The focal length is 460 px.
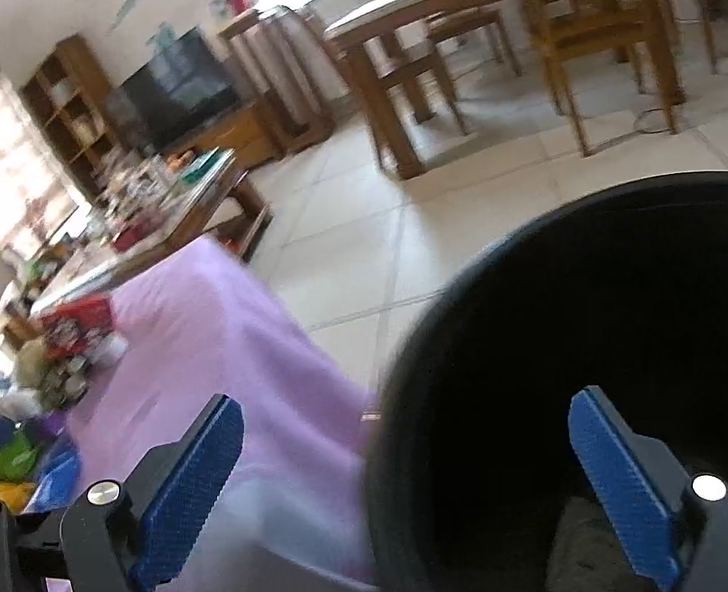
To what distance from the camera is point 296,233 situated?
2.441 meters

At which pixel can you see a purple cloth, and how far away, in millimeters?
(222,342), 369 millimeters

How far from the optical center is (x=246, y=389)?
0.326m

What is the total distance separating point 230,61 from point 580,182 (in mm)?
2949

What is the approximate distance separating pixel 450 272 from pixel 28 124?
473.0 centimetres

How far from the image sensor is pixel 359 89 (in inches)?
80.20

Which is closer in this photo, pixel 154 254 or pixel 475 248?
pixel 475 248

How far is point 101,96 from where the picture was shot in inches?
146.32

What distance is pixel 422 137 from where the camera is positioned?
2622 mm

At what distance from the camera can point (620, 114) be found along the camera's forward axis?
1.813m

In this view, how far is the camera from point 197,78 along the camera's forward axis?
3.434 metres

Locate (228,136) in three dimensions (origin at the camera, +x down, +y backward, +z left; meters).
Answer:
(-1.302, -3.552, 1.142)

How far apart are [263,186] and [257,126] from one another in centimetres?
55.0

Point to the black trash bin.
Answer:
(702, 373)

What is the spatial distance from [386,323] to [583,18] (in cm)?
139.7

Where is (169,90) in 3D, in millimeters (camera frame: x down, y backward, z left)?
(-1783, -3550, 1757)

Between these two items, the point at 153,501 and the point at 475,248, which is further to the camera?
the point at 475,248

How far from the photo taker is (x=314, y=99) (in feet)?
11.340
